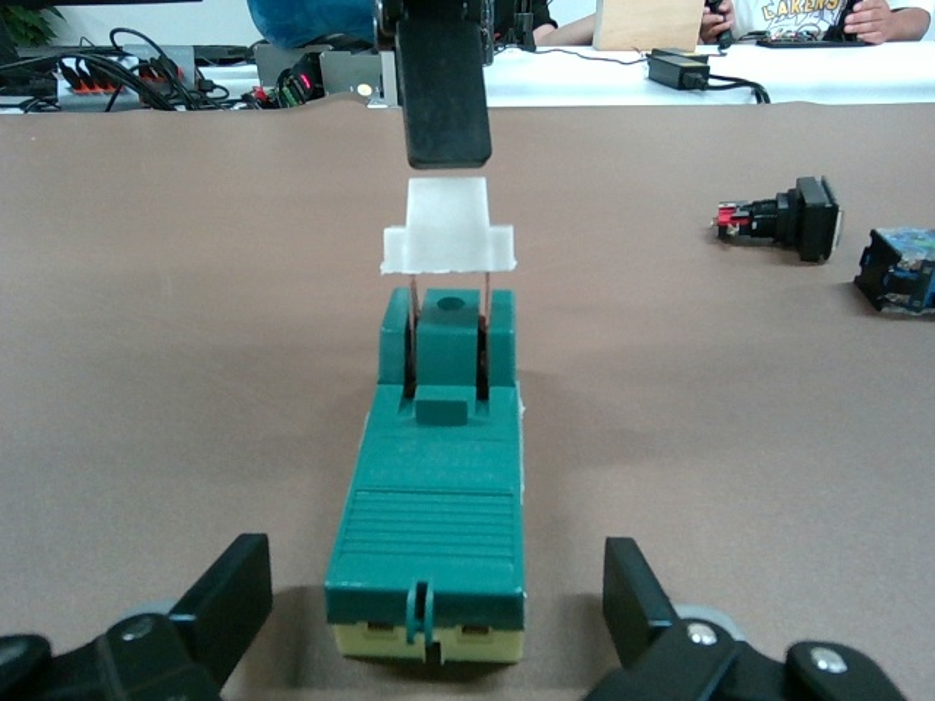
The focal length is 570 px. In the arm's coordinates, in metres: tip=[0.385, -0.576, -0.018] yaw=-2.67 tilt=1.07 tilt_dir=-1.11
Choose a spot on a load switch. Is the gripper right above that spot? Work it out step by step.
Load switch: pixel (440, 482)
Going straight down, the gripper lands at: (436, 570)
Offset right in the picture ≈ 0.003 m
Offset up in the picture ≈ -0.001 m
Picture right, in the arm's axes = (cos(yaw), sin(yaw)) = (cos(-2.67), sin(-2.67)) = (-0.891, -0.454)
Picture up, in the arm's axes = (-sin(yaw), cos(yaw)) = (0.454, -0.891)
Move = offset right · picture right + offset up · picture up = 0.003 · (-0.891, -0.454) + (-0.001) · (0.454, -0.891) = (-0.003, 0.000) m
Target = tip + move = (0.385, -0.576) + (-0.003, 0.000) = (0.382, -0.576) m
Distance to move = √((-0.003)² + 0.000²) = 0.003 m
Lined up (within 0.02 m)? 0.003 < 0.02, so yes
